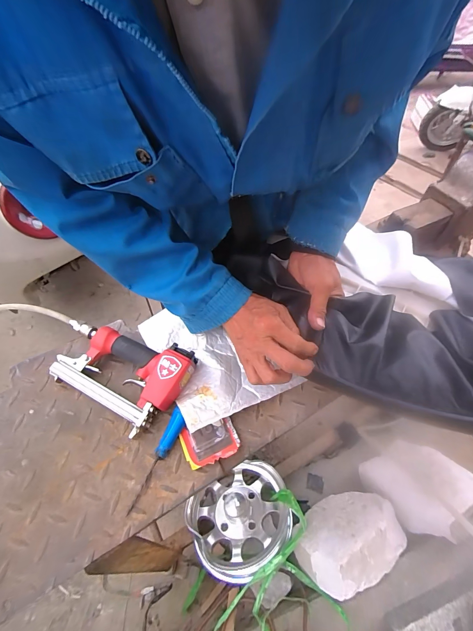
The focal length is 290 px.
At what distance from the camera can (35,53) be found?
18.4 centimetres

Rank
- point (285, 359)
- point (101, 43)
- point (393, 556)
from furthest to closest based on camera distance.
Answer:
point (393, 556) → point (285, 359) → point (101, 43)

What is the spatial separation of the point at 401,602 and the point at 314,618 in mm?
195

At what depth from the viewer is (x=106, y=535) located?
351 mm

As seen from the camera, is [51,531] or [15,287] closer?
[51,531]

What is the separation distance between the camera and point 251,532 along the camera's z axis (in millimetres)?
714

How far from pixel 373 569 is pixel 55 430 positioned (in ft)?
2.352

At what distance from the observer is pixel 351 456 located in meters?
0.901

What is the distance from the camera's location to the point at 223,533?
0.728 m

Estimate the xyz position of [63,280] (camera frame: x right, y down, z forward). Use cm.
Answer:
(-98.4, -20.1, 163.5)

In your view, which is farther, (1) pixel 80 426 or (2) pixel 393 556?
(2) pixel 393 556

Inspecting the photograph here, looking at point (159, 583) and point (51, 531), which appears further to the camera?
point (159, 583)

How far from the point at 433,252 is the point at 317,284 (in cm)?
36.0

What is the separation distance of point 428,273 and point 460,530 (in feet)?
2.018

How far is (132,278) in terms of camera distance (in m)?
0.389

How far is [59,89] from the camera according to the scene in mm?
201

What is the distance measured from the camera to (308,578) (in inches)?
26.74

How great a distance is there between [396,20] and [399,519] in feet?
3.081

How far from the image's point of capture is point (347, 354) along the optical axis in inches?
15.46

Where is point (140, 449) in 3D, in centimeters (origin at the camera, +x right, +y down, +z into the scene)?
(-13.8, 19.1, 41.0)

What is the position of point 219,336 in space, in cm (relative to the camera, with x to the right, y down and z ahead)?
(-3.0, 3.7, 50.3)

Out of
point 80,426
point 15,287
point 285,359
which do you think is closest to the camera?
point 285,359

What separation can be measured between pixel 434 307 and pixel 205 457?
1.403 ft
